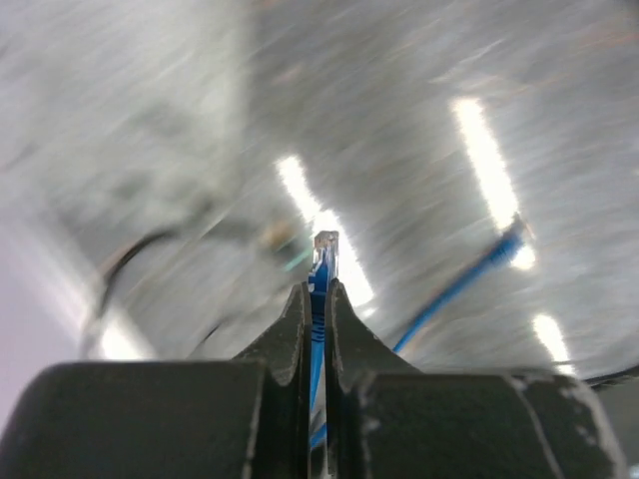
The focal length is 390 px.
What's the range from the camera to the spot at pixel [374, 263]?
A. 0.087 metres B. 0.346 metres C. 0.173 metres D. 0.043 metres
B

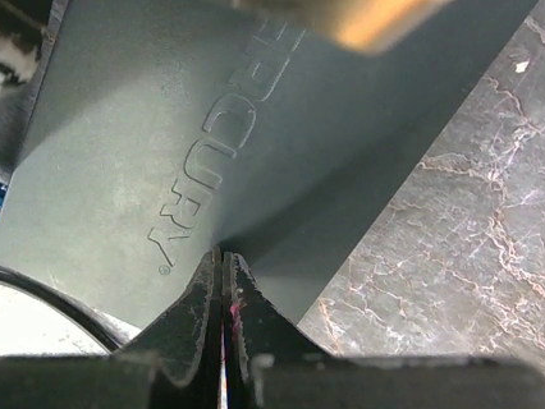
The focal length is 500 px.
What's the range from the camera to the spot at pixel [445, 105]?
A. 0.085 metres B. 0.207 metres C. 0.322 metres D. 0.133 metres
D

